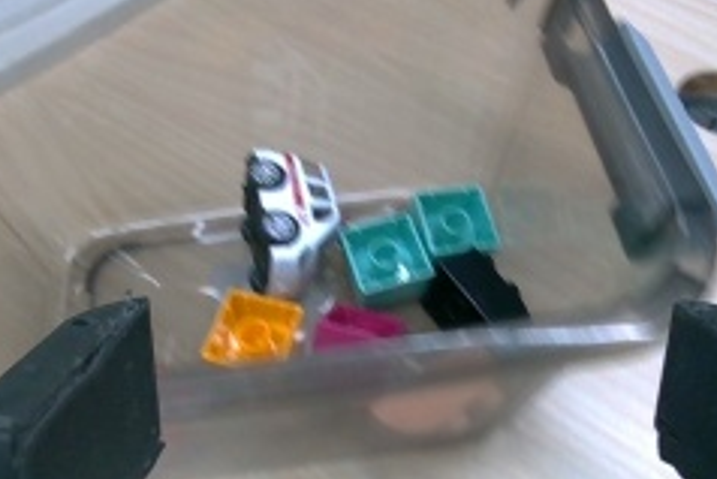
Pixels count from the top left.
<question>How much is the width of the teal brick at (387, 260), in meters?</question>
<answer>0.032 meters</answer>
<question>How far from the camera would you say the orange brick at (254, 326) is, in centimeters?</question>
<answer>26.6 centimeters</answer>
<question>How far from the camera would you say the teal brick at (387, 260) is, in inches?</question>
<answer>11.2 inches</answer>
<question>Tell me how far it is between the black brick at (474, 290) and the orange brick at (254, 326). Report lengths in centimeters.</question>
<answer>9.0 centimeters</answer>
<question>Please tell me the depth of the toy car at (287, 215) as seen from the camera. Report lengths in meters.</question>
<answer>0.266 meters</answer>
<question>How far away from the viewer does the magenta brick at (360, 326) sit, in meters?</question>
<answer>0.262 meters</answer>
